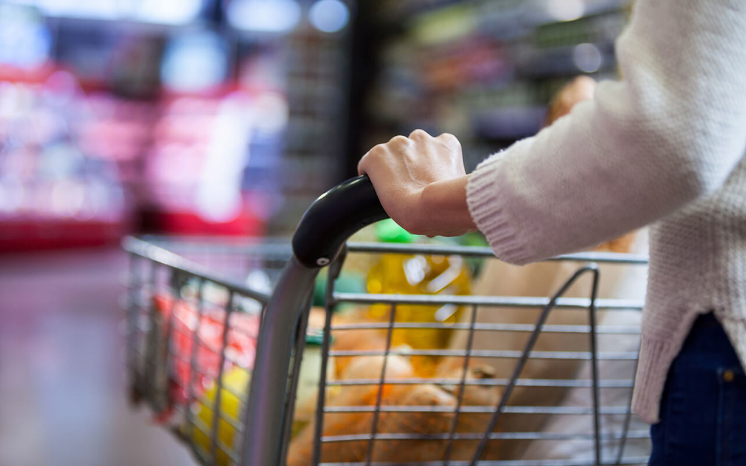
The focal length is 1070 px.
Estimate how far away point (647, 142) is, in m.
0.838
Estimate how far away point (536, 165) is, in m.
0.876
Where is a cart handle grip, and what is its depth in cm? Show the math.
Location: (335, 221)
Opposite edges: (296, 257), (372, 185)
Size in the image = √((372 − 296)² + (257 − 185)²) = 105 px
Real size ≈ 10.0 cm
Depth = focal length × real size ÷ size in the image = 1070 × 10.0 ÷ 105 = 101.9 cm
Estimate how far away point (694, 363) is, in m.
0.950
